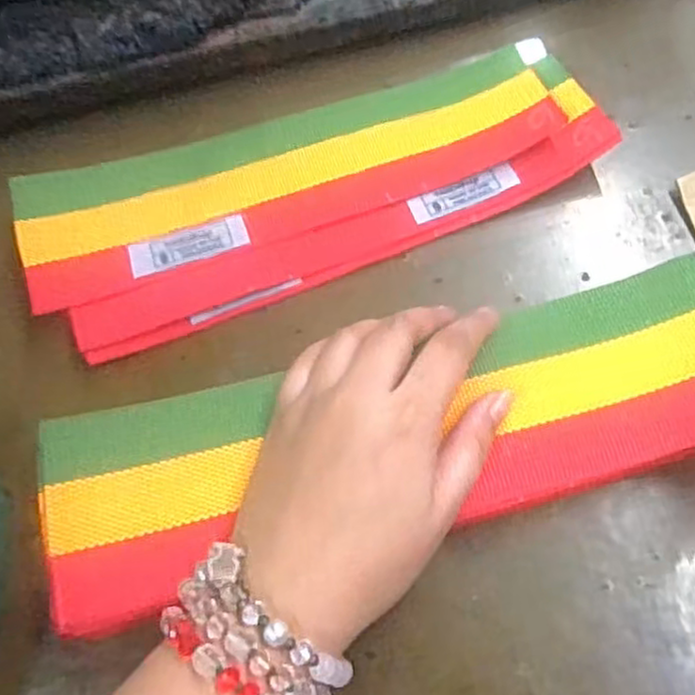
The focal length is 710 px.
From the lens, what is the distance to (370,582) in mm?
247

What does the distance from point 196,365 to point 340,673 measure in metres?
0.169

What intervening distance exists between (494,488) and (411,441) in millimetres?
53

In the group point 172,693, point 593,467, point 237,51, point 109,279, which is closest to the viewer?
point 172,693

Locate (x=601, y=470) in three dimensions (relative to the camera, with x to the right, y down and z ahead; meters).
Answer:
(0.103, 0.050, 0.288)

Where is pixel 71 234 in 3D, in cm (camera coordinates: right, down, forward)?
(-14.1, -5.9, 37.2)

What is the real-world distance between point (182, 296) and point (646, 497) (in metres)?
0.239

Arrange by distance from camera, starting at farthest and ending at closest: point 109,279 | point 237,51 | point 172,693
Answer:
1. point 237,51
2. point 109,279
3. point 172,693

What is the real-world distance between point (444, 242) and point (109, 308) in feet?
0.571

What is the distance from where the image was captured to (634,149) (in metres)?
0.375

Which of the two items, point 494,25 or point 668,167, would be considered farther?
point 494,25

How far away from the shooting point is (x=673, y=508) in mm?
300

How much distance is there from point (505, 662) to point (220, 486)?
13.6 centimetres

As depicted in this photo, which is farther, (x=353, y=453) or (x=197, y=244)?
(x=197, y=244)

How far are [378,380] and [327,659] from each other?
9.6 centimetres

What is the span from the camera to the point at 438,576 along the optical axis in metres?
0.306

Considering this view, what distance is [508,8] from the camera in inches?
16.05

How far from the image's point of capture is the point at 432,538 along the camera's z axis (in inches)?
10.19

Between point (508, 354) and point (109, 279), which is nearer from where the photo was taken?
point (508, 354)

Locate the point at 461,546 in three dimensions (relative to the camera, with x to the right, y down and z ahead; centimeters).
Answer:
(4.9, 8.5, 30.8)

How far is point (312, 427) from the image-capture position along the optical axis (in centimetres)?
26.8

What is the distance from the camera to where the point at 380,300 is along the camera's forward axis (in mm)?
358

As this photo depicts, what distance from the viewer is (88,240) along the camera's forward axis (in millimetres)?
373
